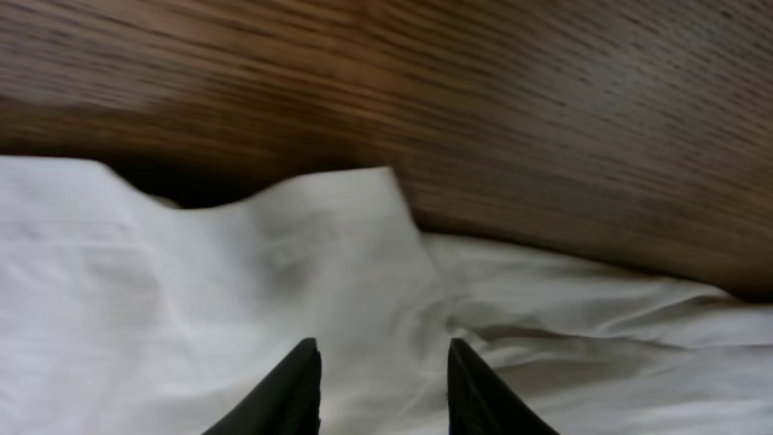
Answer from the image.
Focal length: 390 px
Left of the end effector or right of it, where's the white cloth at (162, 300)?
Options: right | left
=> left
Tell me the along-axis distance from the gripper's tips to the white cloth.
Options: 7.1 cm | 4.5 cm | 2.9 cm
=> 2.9 cm
